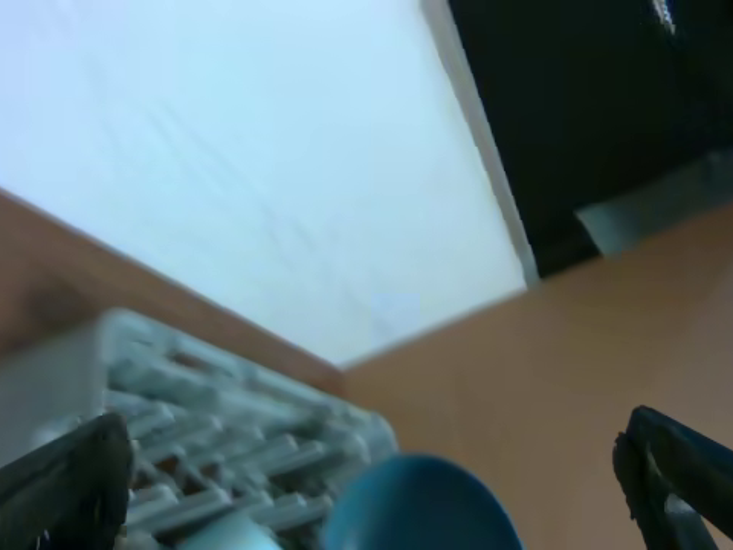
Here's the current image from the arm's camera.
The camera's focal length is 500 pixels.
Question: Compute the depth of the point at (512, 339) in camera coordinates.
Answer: roughly 766 millimetres

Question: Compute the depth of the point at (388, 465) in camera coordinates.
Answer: roughly 465 millimetres

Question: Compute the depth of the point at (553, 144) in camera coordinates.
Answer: roughly 545 millimetres

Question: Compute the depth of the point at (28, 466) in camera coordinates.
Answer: roughly 71 millimetres

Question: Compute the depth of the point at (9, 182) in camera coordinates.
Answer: roughly 387 millimetres

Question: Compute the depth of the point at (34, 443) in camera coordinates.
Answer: roughly 285 millimetres

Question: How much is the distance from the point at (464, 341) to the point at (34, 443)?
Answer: roughly 623 millimetres

